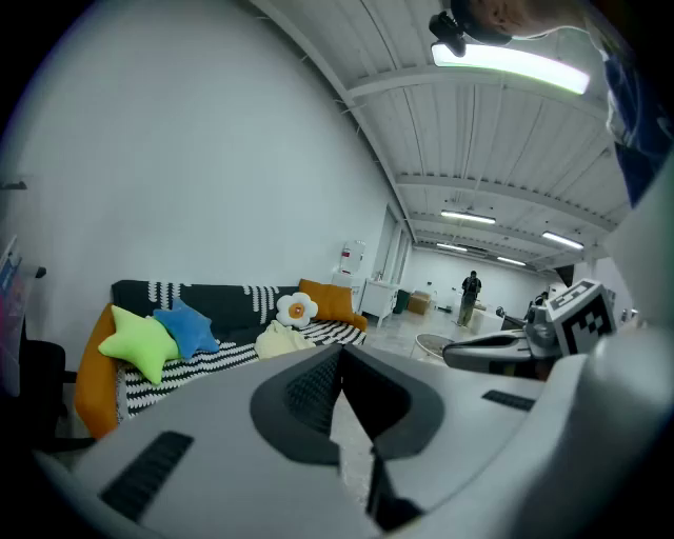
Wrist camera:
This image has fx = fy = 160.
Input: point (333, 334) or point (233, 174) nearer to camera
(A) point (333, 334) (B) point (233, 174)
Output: (B)
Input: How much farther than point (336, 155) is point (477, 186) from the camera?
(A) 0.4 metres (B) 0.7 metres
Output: (A)
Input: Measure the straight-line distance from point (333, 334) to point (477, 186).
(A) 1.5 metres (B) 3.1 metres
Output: (B)
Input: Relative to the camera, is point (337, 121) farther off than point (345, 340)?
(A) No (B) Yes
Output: (B)
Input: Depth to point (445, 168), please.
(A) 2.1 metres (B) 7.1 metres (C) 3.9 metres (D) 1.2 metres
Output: (A)
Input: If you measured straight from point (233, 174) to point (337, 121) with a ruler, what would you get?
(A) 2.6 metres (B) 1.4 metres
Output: (B)
